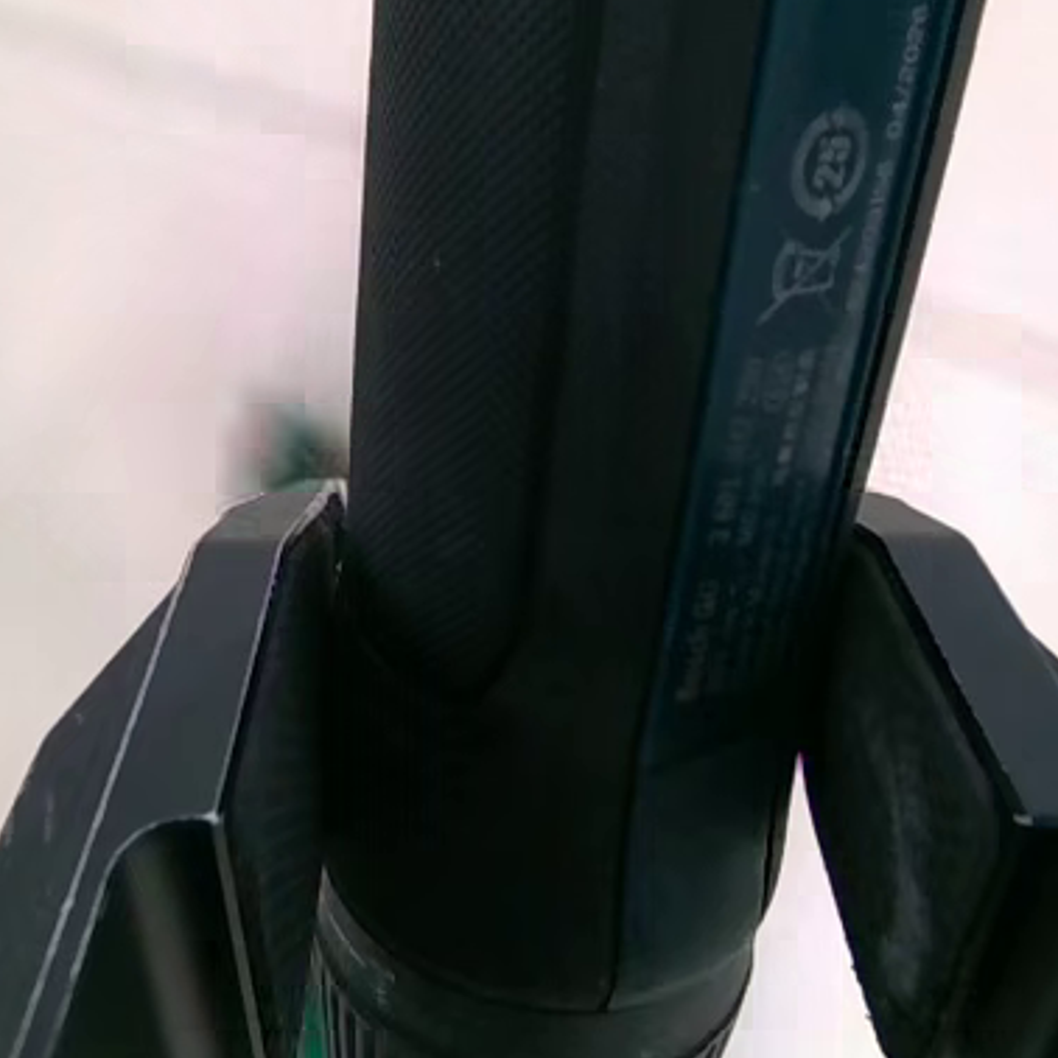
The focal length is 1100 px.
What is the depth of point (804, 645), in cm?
7.5
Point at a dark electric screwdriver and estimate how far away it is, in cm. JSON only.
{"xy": [681, 1], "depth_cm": 5.8}
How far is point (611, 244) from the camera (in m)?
0.062
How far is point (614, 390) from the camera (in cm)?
6.4
